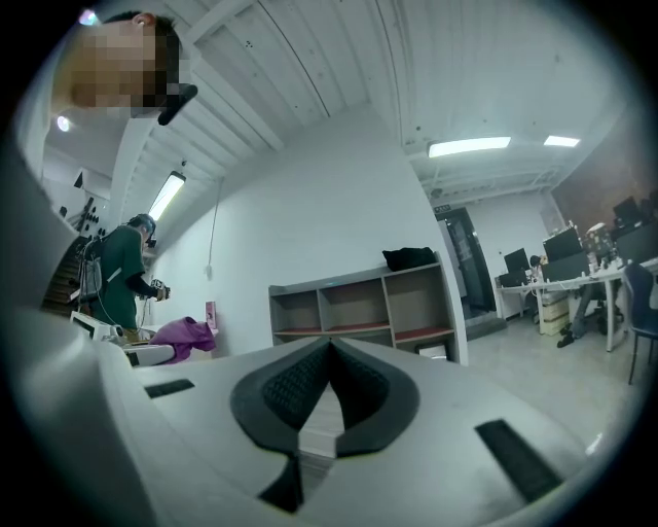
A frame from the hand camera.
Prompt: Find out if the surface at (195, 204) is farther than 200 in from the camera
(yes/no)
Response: No

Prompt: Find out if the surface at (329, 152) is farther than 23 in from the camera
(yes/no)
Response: Yes

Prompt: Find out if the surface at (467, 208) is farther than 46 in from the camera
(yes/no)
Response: Yes

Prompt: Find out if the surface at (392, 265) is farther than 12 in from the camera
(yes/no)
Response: Yes

